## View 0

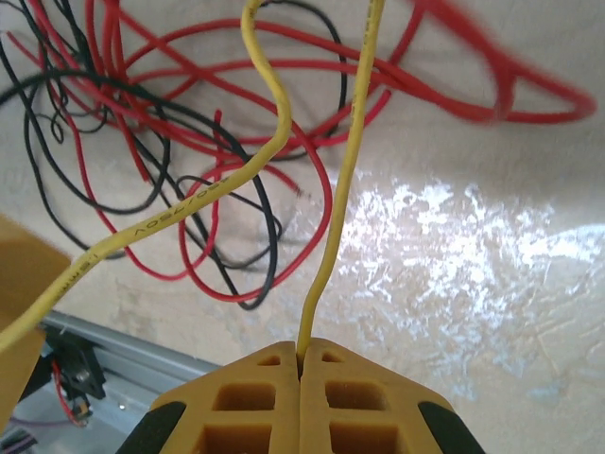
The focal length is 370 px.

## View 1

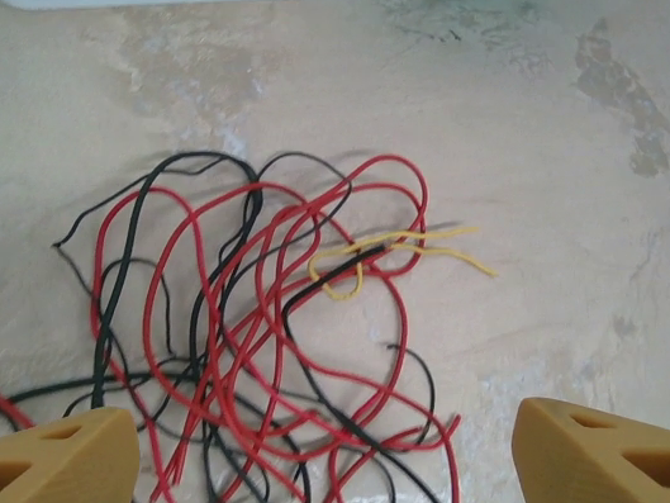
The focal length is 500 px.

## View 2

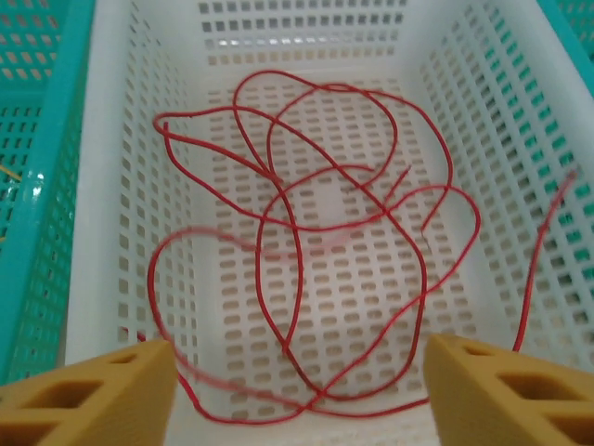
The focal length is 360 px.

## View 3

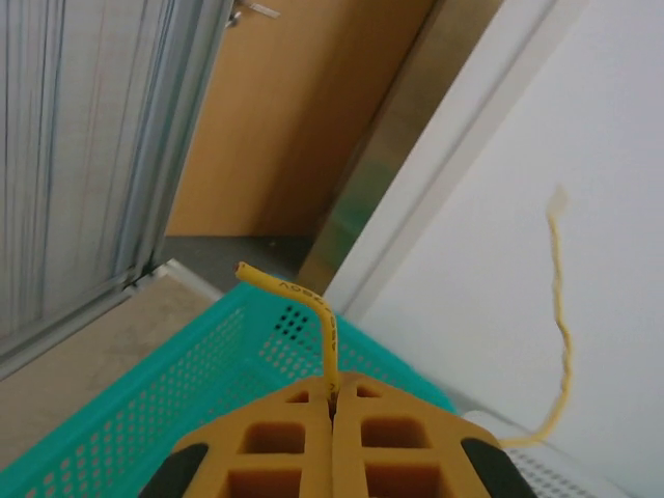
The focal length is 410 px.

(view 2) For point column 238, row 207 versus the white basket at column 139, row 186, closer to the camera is the white basket at column 139, row 186.
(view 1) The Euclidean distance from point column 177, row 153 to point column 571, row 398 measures 28.8 cm.
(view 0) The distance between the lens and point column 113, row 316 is 31.1 cm.
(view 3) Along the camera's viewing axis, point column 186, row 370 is 36.0 cm out.
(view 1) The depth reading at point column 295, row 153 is 28.9 cm.
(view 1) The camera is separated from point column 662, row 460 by 7.3 cm.
